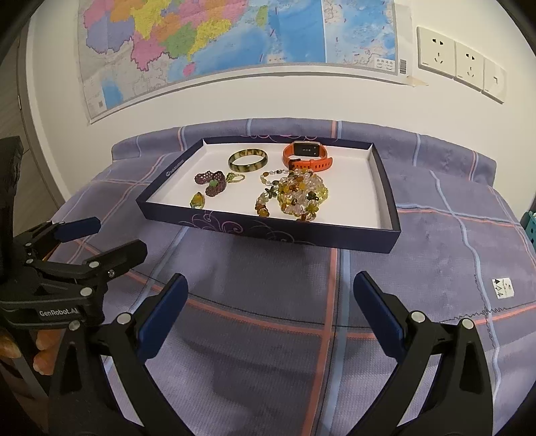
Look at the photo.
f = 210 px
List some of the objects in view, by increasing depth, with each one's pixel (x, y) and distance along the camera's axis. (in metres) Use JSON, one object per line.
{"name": "beaded bracelet", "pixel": [299, 194], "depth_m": 0.215}
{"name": "purple beaded jewelry", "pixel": [217, 181], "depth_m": 0.266}
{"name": "gold ring", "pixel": [230, 176], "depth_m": 0.276}
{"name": "tortoiseshell bangle", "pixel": [253, 167], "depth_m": 0.292}
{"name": "orange smartwatch", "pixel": [300, 148], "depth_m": 0.308}

